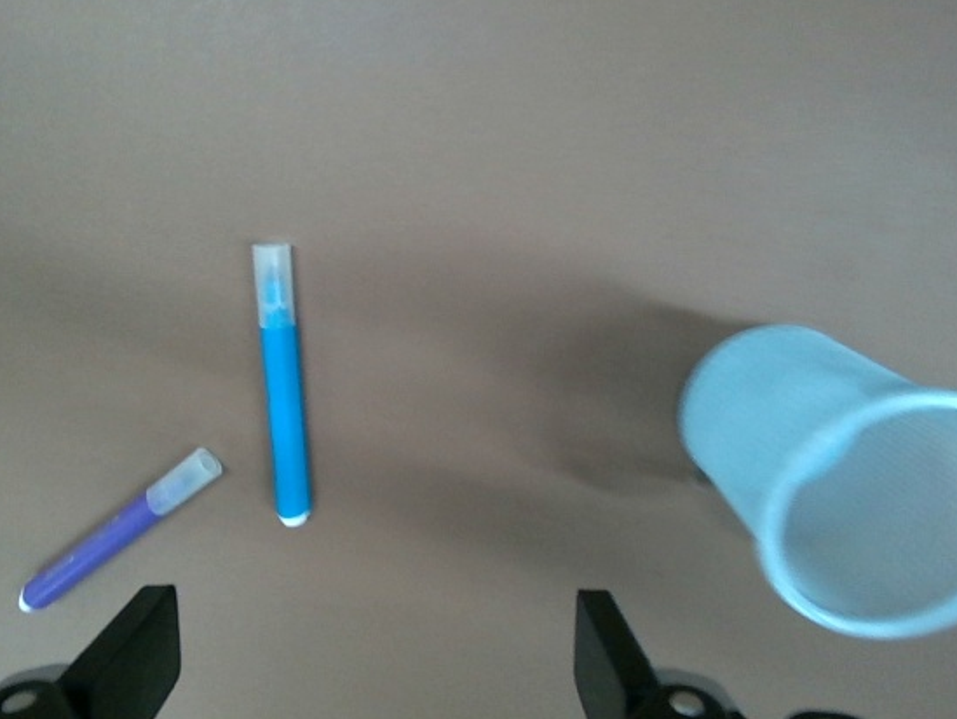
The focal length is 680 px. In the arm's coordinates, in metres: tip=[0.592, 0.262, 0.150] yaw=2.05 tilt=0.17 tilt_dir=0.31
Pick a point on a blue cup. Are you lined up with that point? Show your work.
Blue cup: at (846, 498)
Where the gripper would land: (412, 396)
Gap right in the picture ≈ 0.185 m
Gap up in the picture ≈ -0.034 m
Picture right, in the arm's axes = (cos(yaw), sin(yaw)) = (cos(2.05), sin(2.05)) = (-0.461, 0.887)
Picture up, in the arm's axes = (-sin(yaw), cos(yaw)) = (-0.887, -0.461)
Move = gap right × picture right + gap up × picture up = 0.185 × (-0.461, 0.887) + (-0.034) × (-0.887, -0.461) = (-0.055, 0.180) m
Target = tip + move = (0.592, 0.262) + (-0.055, 0.180) = (0.537, 0.442) m
Distance to move = √((-0.055)² + 0.180²) = 0.188 m
Lined up (within 0.02 m)? 0.188 ≥ 0.02, so no
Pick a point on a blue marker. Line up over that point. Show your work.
Blue marker: at (281, 384)
Where the gripper would land: (412, 396)
Gap right in the picture ≈ -0.057 m
Gap up in the picture ≈ 0.009 m
Picture right, in the arm's axes = (cos(yaw), sin(yaw)) = (cos(2.05), sin(2.05)) = (-0.461, 0.887)
Picture up, in the arm's axes = (-sin(yaw), cos(yaw)) = (-0.887, -0.461)
Move = gap right × picture right + gap up × picture up = -0.057 × (-0.461, 0.887) + 0.009 × (-0.887, -0.461) = (0.018, -0.055) m
Target = tip + move = (0.592, 0.262) + (0.018, -0.055) = (0.610, 0.207) m
Distance to move = √(0.018² + (-0.055)²) = 0.058 m
Lined up already (within 0.02 m)? 0.058 ≥ 0.02, so no
